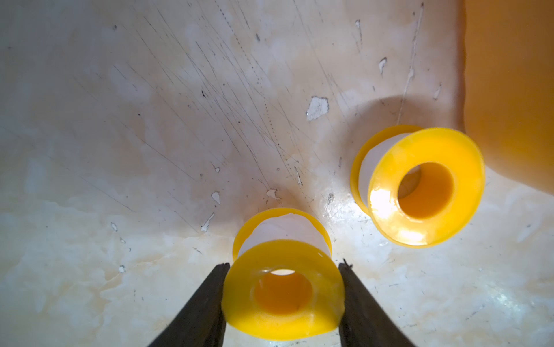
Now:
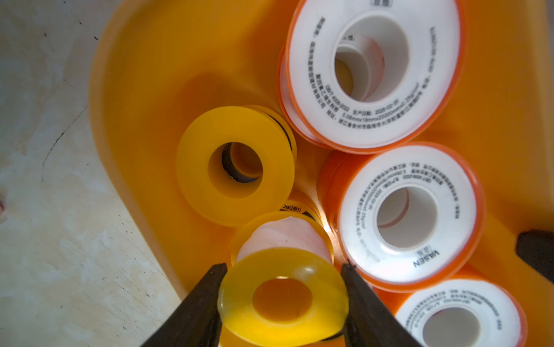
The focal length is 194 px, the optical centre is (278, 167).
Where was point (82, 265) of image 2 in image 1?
out of view
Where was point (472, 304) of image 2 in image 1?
out of view
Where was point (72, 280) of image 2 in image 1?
out of view
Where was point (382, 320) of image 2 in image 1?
on the gripper
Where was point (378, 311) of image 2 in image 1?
on the gripper
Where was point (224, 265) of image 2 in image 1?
on the gripper
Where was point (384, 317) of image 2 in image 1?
on the gripper
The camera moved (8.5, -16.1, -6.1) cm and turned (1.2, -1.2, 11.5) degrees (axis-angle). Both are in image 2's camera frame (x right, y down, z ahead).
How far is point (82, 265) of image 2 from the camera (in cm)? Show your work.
Same point in image 1: out of view, so can't triangulate
Estimated depth ≈ 15.5 cm
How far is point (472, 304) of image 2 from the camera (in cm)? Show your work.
Same point in image 1: out of view, so can't triangulate
Estimated depth ≈ 10.1 cm
